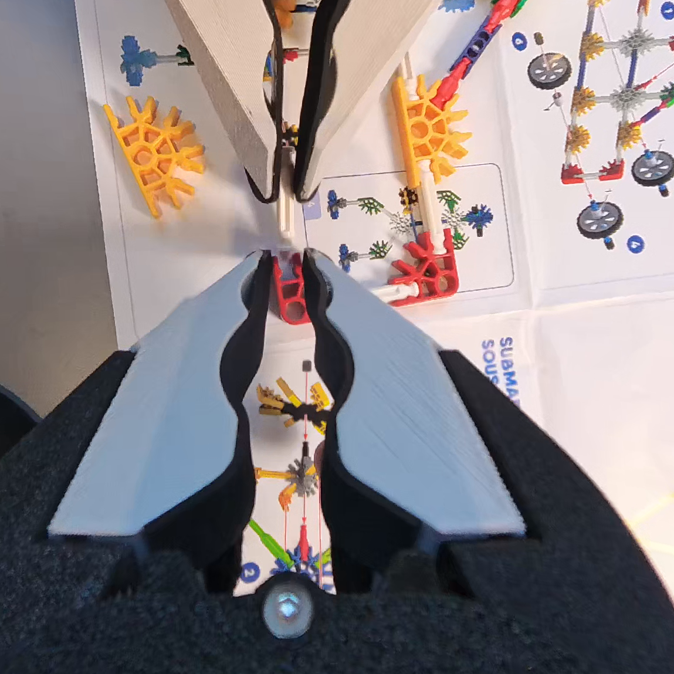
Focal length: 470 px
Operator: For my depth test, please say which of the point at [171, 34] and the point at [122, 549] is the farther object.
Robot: point at [171, 34]
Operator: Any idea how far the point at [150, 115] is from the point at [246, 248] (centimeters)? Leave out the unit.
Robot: 5.2
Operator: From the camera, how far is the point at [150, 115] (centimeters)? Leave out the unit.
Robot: 14.0
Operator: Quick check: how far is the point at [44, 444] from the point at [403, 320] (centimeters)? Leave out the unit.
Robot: 7.3
